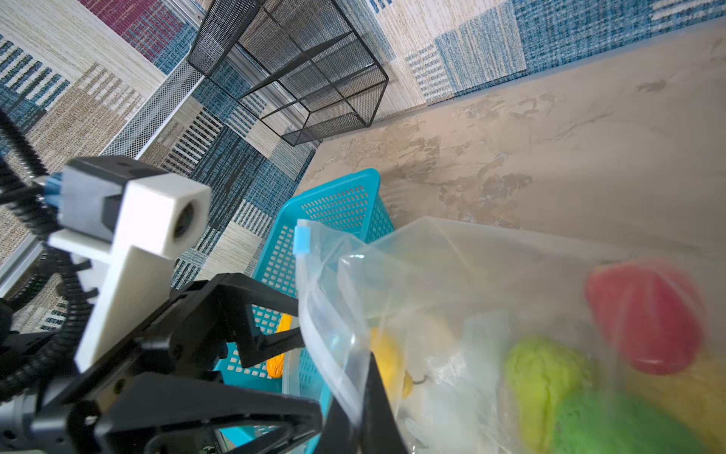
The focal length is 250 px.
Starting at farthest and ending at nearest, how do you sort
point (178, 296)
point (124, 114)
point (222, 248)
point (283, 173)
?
point (283, 173)
point (222, 248)
point (124, 114)
point (178, 296)

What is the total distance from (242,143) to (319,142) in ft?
0.778

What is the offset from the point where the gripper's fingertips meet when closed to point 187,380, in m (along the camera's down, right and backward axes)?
(0.014, -0.074, -0.017)

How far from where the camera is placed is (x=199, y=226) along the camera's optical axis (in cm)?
13.4

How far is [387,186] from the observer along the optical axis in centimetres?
51.4

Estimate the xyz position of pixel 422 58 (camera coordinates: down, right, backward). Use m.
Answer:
(-0.305, 0.126, -0.505)

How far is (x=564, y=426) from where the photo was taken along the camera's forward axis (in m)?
0.167

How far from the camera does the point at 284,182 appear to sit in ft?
2.784

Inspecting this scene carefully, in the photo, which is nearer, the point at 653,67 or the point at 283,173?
the point at 653,67

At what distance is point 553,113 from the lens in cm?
35.6

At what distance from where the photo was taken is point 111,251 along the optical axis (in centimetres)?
10.8

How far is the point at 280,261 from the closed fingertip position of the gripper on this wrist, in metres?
0.433

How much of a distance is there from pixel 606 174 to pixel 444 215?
18.3 centimetres

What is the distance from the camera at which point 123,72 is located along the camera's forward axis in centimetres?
57.5

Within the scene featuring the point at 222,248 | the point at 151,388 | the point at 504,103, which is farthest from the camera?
the point at 222,248

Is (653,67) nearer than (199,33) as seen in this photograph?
Yes

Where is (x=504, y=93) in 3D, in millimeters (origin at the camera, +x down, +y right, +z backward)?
(-205, 245, -432)

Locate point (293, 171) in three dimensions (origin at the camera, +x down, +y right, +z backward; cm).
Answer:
(-16.3, -22.2, -87.0)

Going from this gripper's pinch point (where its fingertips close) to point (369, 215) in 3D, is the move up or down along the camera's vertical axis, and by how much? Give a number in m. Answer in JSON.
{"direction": "up", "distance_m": 0.061}

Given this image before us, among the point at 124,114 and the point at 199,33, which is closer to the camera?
the point at 199,33

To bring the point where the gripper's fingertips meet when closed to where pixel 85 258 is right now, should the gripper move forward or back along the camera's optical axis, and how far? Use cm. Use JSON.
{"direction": "forward", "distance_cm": 2.1}

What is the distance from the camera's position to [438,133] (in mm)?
490

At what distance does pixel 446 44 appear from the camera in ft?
1.526

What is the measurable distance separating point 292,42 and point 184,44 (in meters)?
0.288

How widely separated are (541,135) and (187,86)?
745mm

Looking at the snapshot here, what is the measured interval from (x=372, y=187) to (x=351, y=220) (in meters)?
0.139

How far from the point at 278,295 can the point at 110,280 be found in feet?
0.285
